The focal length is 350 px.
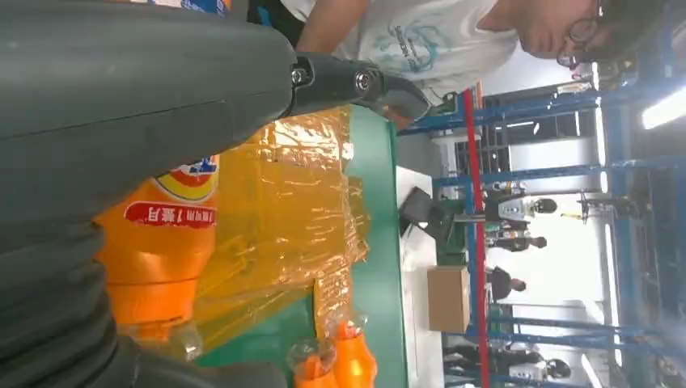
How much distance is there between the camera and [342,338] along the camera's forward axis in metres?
0.461

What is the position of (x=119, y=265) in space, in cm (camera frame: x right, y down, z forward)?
(-12.8, 3.9, 19.2)

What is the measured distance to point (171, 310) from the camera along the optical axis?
0.690 feet

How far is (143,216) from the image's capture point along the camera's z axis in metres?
0.192

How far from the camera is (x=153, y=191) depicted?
0.637ft

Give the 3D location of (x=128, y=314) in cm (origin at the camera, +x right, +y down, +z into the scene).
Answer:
(-12.5, 6.8, 19.5)

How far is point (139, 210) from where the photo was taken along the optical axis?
7.49 inches

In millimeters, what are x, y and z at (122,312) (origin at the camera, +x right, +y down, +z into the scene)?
(-128, 66, 194)

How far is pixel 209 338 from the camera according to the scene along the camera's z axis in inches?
12.43

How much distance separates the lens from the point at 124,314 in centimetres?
19.5

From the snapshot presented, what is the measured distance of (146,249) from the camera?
197mm

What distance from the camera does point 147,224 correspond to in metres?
0.194
